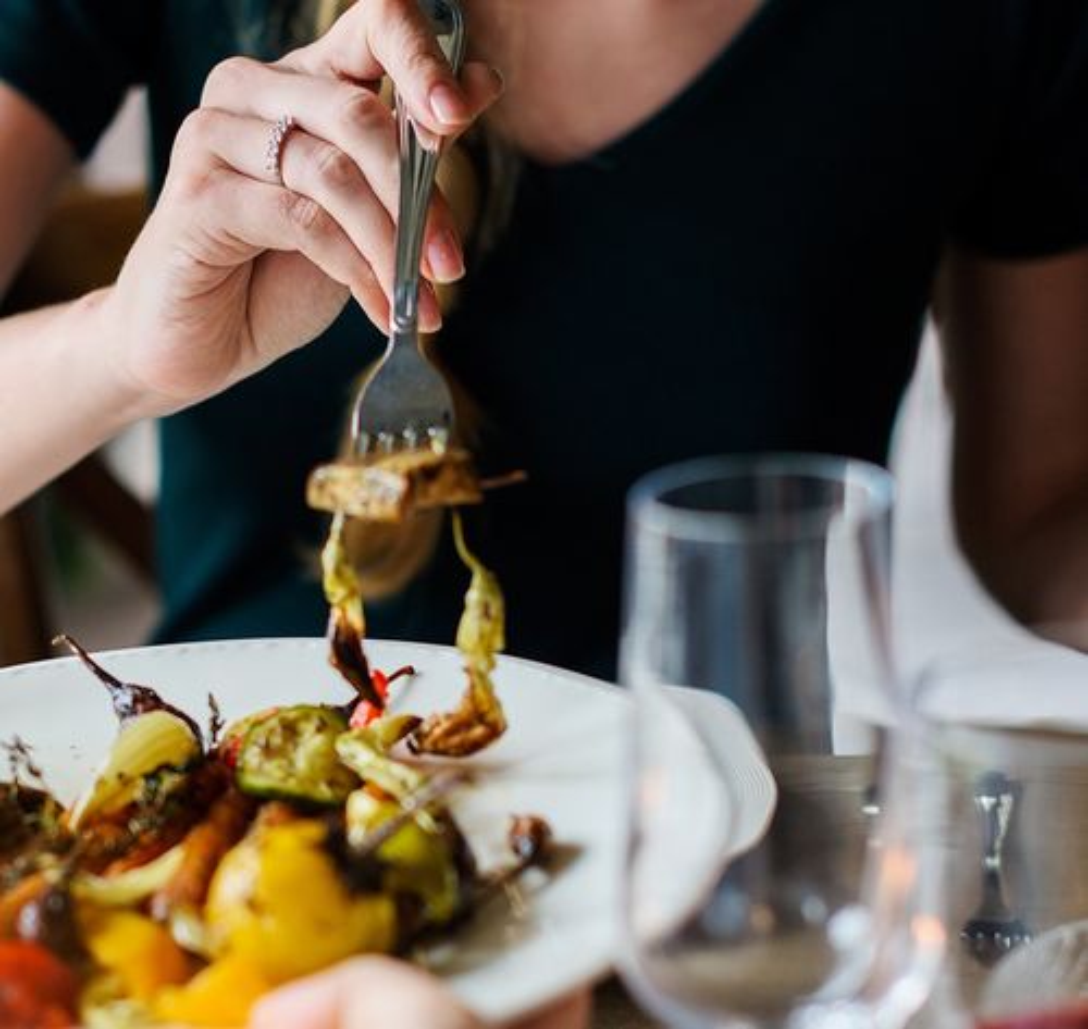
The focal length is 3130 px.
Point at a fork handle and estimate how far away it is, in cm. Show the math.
Pixel: (418, 192)
Edge pixels: (397, 336), (444, 5)
Size in pixels = √((444 - 397)² + (336 - 5)²) = 334 px
Actual size ≈ 11.6 cm
Depth = focal length · actual size / size in pixels = 3130 · 11.6 / 334 = 108.7 cm
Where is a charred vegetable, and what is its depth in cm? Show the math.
Pixel: (479, 666)
Edge pixels: (458, 514), (460, 755)
Size in pixels = √((460 - 458)² + (755 - 514)²) = 241 px
Actual size ≈ 8.0 cm
Depth = focal length · actual size / size in pixels = 3130 · 8.0 / 241 = 103.9 cm
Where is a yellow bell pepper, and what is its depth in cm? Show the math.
Pixel: (292, 906)
Edge pixels: (212, 882), (394, 936)
Size in pixels = √((394 - 212)² + (936 - 882)²) = 190 px
Actual size ≈ 5.5 cm
Depth = focal length · actual size / size in pixels = 3130 · 5.5 / 190 = 90.6 cm
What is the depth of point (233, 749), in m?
1.021
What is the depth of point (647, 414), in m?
1.438
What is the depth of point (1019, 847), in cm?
102.1
